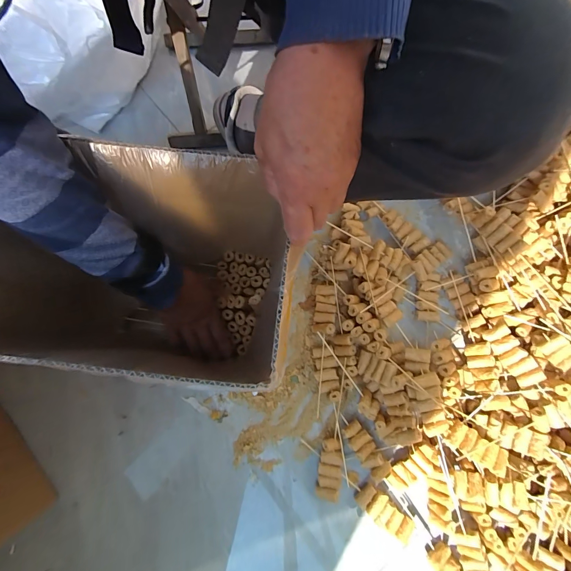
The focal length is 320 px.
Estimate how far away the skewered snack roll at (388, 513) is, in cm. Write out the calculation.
Edge pixels: (361, 487), (409, 539)
Real size ≈ 11.4 cm
Apparent size = sqrt((409 - 361)^2 + (539 - 487)^2) = 71 px
Distance from the camera = focal length * real size / apparent size = 320 * 11.4 / 71 = 51.4 cm
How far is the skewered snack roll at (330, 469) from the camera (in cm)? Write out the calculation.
Edge pixels: (333, 437), (328, 500)
Real size ≈ 10.4 cm
Apparent size = sqrt((333 - 328)^2 + (500 - 437)^2) = 63 px
Distance from the camera = focal length * real size / apparent size = 320 * 10.4 / 63 = 52.8 cm
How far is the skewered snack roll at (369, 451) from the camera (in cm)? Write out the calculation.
Edge pixels: (347, 423), (385, 477)
Real size ≈ 10.8 cm
Apparent size = sqrt((385 - 347)^2 + (477 - 423)^2) = 66 px
Distance from the camera = focal length * real size / apparent size = 320 * 10.8 / 66 = 52.4 cm
